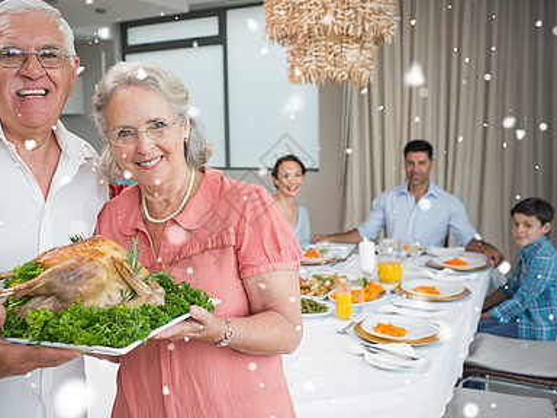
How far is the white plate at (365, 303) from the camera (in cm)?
294.5
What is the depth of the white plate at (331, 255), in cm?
403.5
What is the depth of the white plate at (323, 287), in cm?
294.2
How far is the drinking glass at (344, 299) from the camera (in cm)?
267.8
